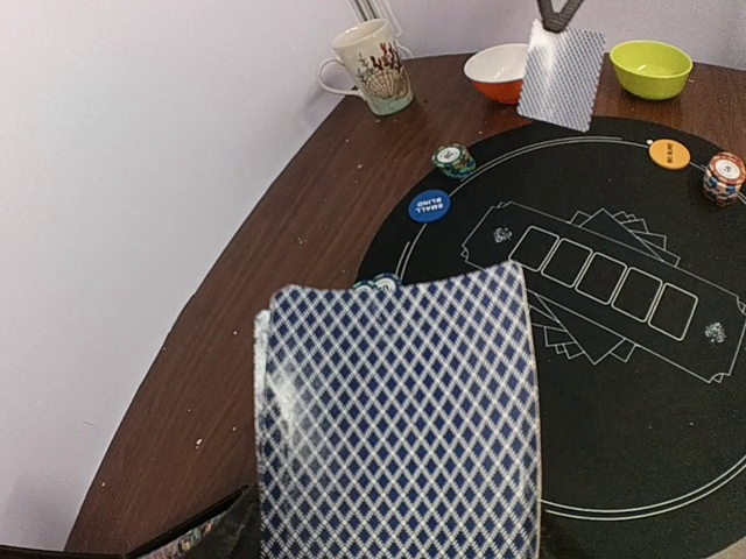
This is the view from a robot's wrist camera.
**Question:** To touch the orange round button at pixel column 669, row 154 and then the blue button at pixel column 431, row 204, should the gripper travel to the left or right?
**Answer:** left

**Question:** If a vertical line is drawn on the image halfway between the blue button at pixel column 431, row 204 and the orange round button at pixel column 669, row 154, is the orange round button at pixel column 669, row 154 to its left or right?
**Answer:** right

